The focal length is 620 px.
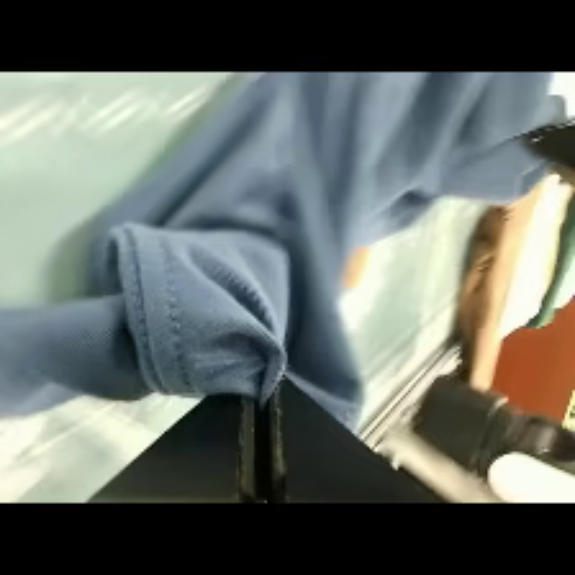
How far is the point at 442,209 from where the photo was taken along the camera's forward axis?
21.39 inches

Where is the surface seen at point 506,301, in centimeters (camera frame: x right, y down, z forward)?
(29.4, 0.5, 75.9)

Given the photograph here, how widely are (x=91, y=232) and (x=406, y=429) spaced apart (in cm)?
48.2

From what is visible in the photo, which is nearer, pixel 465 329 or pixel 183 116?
pixel 183 116

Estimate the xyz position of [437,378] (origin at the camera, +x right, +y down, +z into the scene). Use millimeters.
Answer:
(187, 89, 678)

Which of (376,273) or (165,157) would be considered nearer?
(165,157)

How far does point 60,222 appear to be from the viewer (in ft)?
0.66

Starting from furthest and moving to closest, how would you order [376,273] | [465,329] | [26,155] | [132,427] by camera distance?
[465,329] → [376,273] → [132,427] → [26,155]

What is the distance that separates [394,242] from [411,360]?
0.635 ft

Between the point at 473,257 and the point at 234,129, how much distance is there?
19.42 inches

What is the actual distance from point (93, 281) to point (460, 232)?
0.48m

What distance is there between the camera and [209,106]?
0.24 m

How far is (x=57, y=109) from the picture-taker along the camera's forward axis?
0.19 metres

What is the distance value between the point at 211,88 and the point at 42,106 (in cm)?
7.8

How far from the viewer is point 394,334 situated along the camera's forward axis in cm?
54.9

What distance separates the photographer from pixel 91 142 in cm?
20.0

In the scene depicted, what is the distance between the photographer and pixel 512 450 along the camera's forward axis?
1.948 ft

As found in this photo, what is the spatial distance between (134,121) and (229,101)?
0.05m

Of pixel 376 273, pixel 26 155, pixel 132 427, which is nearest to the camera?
pixel 26 155

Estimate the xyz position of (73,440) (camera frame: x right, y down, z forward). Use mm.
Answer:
(-77, 56, 243)

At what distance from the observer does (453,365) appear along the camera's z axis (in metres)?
0.73

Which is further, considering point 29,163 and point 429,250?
point 429,250

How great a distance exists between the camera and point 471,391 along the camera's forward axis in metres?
0.65
